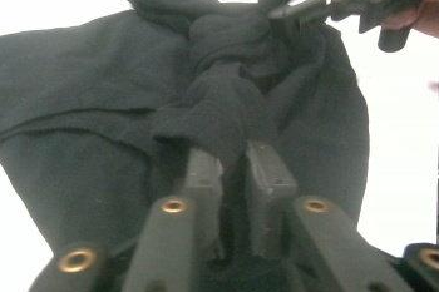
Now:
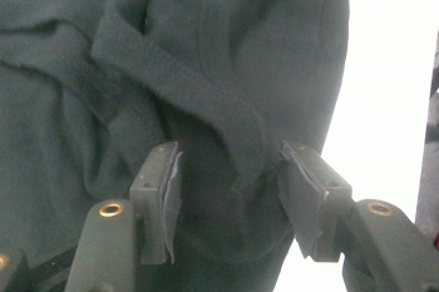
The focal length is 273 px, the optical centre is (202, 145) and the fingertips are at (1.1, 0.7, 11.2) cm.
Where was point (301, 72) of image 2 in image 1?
[336, 168]
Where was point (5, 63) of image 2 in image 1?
[106, 137]
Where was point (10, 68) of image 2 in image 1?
[110, 142]
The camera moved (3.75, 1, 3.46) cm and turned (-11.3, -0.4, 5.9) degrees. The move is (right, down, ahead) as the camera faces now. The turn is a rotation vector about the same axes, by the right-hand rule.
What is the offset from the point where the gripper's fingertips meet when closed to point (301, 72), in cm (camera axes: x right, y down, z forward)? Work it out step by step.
Match in image 1: (336, 168)
Lens distortion: small
Without the rotation = (336, 168) rotated by (11.3, 0.4, -5.9) degrees = (338, 100)
Disparity in x = 338 − 301 = 37 px
Pixels from centre = 338 − 202 = 136 px
Depth = (focal length × move right − pixels from centre × move ahead) ÷ disparity = (273 × 3.75 − 136 × 3.46) ÷ 37 = (1023.75 − 470.56) ÷ 37 = 553.19 ÷ 37 = 15.0 cm
Right of the camera = (x − centre x) × depth ÷ focal length = (301 − 202) × 15.0 ÷ 273 = 5.4 cm
Down from the camera = (y − centre y) × depth ÷ focal length = (72 − 145) × 15.0 ÷ 273 = -4.0 cm
Offset = (right, down, depth) − fingertips = (5.4, -4.0, 15.0) − (1.1, 0.7, 11.2) = (4.3, -4.7, 3.8) cm
Between the fingers? no
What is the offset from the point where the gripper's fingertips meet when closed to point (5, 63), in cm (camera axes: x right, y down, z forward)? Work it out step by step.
Match in image 1: (106, 137)
Lens distortion: small
Without the rotation = (106, 137) rotated by (11.3, 0.4, -5.9) degrees = (103, 92)
Disparity in x = 103 − 5 = 98 px
Pixels from centre = 103 − 202 = -99 px
Depth = (focal length × move right − pixels from centre × move ahead) ÷ disparity = (273 × 3.75 − (-99) × 3.46) ÷ 98 = (1023.75 − (-342.54)) ÷ 98 = 1366.29 ÷ 98 = 13.9 cm
Right of the camera ≈ -10.2 cm
Down from the camera ≈ -4.3 cm
Offset = (right, down, depth) − fingertips = (-10.2, -4.3, 13.9) − (1.1, 0.7, 11.2) = (-11.3, -5.0, 2.7) cm
Between the fingers? no
